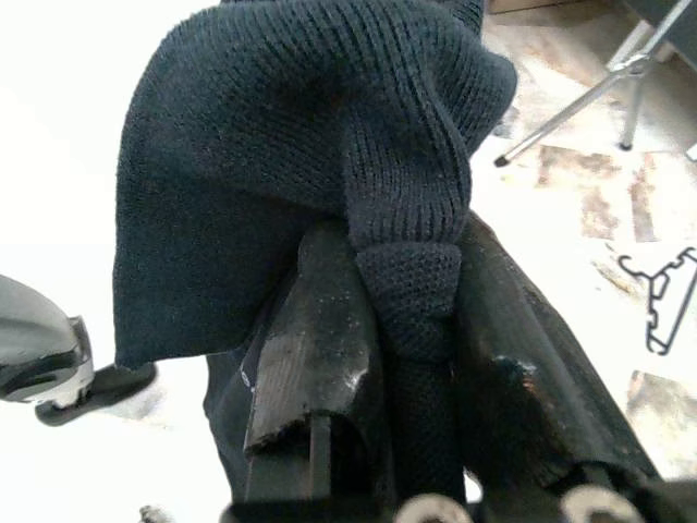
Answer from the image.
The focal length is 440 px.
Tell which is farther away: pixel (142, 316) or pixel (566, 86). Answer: Pixel (566, 86).
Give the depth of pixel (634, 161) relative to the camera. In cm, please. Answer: About 119.7 centimetres.
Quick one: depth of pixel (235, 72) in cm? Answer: About 6.4 centimetres.
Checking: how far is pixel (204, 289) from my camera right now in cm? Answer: About 10.4 centimetres.
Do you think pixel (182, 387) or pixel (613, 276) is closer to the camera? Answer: Pixel (182, 387).
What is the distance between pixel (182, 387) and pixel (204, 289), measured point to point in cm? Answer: About 71.5 centimetres.
